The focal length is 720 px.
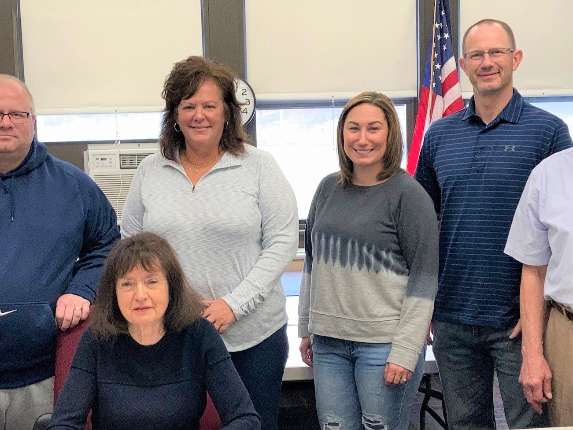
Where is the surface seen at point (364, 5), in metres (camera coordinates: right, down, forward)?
(0.58, -1.55, 5.42)

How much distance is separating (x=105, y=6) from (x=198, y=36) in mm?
695

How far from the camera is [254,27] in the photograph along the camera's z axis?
211 inches

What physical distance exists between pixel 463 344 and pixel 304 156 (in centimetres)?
350

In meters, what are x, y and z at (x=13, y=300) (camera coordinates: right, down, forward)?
(-0.76, 0.24, 1.99)

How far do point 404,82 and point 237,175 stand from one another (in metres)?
3.66

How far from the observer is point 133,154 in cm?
477

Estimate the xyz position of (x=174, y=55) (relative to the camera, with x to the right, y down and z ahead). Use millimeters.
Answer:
(-820, -1168, 5326)

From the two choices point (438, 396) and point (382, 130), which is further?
point (438, 396)

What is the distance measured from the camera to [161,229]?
2067 mm

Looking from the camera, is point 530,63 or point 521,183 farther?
point 530,63

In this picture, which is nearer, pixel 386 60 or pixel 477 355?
pixel 477 355

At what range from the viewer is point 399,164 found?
2.13 meters

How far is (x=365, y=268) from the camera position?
205 centimetres

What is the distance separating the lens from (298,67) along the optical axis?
541 cm

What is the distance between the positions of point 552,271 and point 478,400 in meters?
0.51

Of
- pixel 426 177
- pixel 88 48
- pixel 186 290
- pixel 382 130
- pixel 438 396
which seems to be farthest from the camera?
pixel 88 48

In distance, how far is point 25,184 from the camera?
2129mm

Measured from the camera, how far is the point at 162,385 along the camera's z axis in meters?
1.69

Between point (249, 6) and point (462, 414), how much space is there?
383cm

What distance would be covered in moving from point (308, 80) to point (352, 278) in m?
3.56

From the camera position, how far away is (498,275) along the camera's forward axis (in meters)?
2.18

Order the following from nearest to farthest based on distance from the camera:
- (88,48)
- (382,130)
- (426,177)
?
(382,130), (426,177), (88,48)
